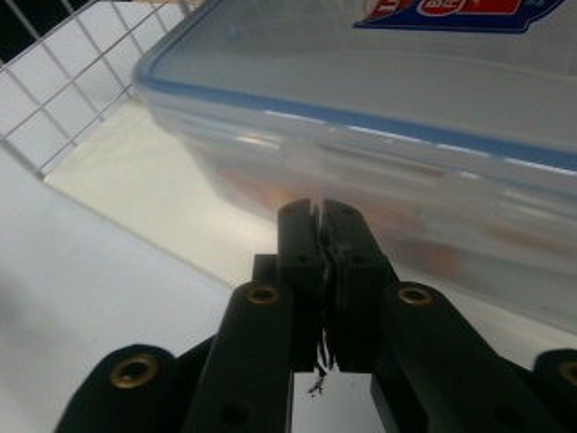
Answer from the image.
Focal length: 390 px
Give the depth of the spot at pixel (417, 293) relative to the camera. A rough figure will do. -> 8 cm.
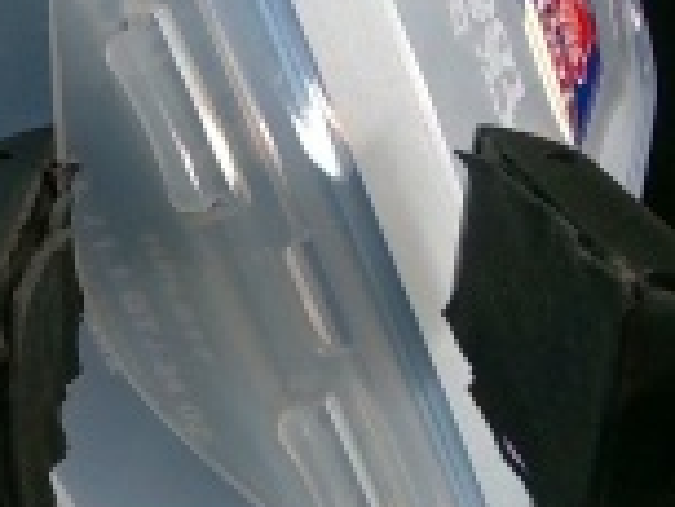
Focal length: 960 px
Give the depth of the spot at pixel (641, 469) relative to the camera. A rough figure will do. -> 8 cm.
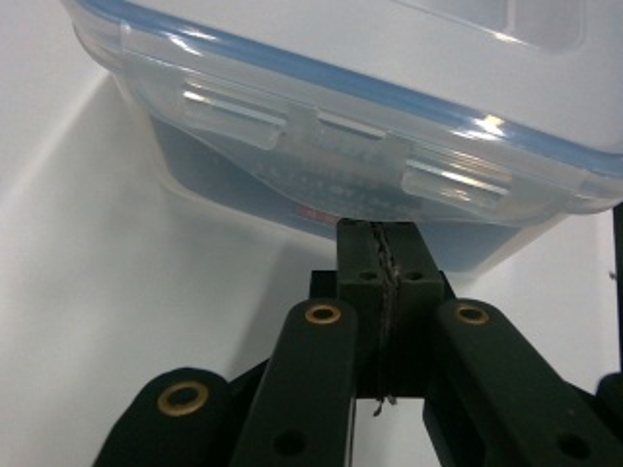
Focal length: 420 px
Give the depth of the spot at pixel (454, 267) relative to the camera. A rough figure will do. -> 15 cm.
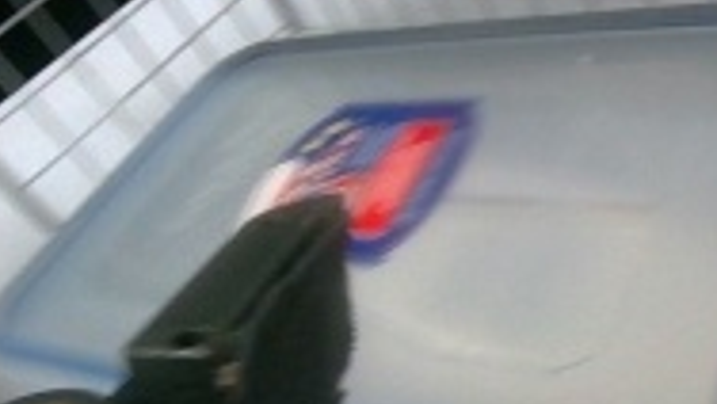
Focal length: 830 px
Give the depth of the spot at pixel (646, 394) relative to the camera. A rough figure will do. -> 12 cm.
